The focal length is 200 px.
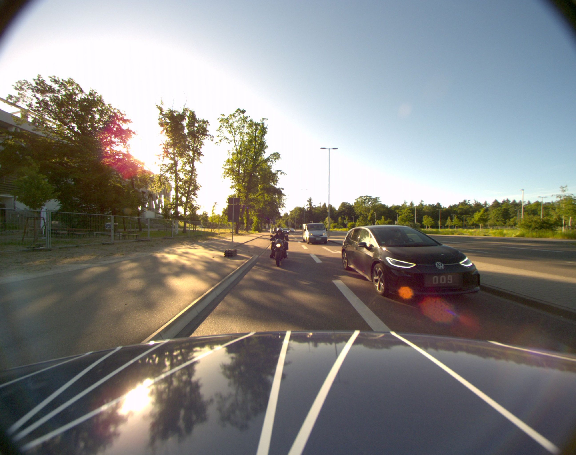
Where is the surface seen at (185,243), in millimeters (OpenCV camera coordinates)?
(-8844, 1135, 17187)

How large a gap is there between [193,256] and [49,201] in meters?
12.6

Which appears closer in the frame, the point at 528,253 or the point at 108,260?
the point at 108,260

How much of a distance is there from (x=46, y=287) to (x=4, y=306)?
50.6 inches

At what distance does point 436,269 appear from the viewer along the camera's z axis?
3.96 metres

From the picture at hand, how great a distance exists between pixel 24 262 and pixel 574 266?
68.5 ft

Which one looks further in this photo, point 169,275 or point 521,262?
point 521,262

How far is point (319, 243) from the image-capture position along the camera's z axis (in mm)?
19943

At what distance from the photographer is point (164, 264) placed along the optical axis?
8.34m

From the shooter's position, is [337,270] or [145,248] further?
[145,248]

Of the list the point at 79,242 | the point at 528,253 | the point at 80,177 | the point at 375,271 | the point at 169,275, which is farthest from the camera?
the point at 80,177

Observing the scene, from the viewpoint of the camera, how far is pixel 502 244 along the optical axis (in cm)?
1606

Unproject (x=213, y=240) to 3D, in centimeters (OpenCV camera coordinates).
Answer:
(-774, 114, 2059)

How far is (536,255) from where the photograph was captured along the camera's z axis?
397 inches

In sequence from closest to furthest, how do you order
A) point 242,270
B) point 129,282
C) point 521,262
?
point 129,282 < point 242,270 < point 521,262

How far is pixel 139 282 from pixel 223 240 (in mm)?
17128

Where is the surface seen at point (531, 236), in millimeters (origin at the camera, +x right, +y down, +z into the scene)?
(25190, 720, 21074)

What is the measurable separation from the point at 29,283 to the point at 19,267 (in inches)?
118

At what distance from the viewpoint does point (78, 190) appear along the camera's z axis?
27.4 m

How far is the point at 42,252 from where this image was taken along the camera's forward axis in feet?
31.6

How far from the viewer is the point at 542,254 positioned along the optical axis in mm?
10224

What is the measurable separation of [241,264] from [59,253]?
9968 millimetres

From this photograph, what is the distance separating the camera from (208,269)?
744cm
